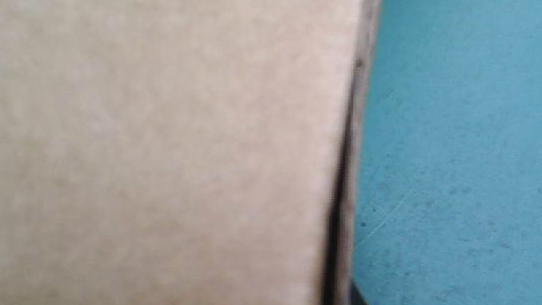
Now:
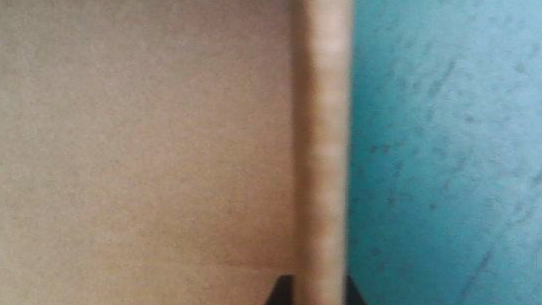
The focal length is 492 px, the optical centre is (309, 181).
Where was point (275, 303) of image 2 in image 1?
on the gripper
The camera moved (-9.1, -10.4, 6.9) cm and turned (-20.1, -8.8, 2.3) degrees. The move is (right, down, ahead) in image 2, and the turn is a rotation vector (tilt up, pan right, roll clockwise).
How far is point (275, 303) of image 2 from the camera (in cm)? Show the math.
Match in image 1: it moves with the camera, so can't triangulate
Estimated depth ≈ 10.2 cm
